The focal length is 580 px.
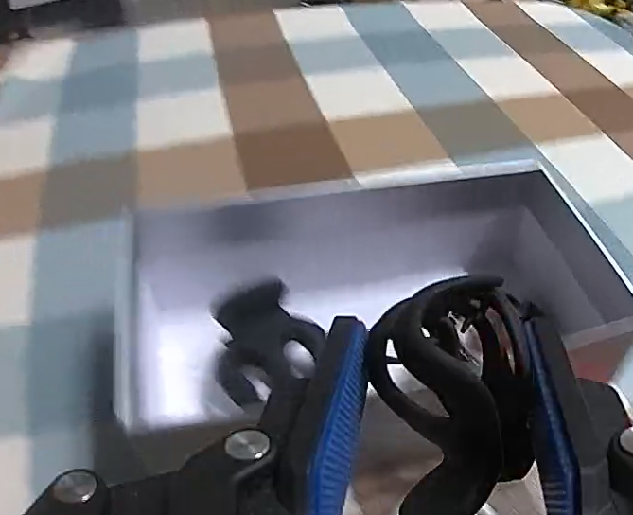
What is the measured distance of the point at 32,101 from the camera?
405mm

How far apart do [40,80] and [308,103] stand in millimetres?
230

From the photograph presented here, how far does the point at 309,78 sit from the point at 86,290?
9.35 inches

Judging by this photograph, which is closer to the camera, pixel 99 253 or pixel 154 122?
pixel 99 253

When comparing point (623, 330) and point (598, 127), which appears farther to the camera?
point (598, 127)

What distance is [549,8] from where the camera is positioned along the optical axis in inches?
21.38

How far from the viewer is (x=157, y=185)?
1.103 ft

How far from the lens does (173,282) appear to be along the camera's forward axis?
25.3 cm

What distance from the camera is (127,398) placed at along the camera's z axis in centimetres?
16.8

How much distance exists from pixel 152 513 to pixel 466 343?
0.066 m

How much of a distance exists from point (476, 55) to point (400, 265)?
270mm

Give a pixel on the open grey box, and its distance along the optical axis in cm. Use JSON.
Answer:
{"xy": [348, 227], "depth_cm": 24.9}

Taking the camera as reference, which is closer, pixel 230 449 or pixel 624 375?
pixel 230 449

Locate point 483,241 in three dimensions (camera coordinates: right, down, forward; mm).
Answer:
(80, -7, 274)

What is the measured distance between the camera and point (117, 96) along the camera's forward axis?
408mm

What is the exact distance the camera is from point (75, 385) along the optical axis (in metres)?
0.241

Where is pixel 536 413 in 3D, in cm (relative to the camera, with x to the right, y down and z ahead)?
(3.7, 2.8, 9.5)

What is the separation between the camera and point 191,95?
0.407m
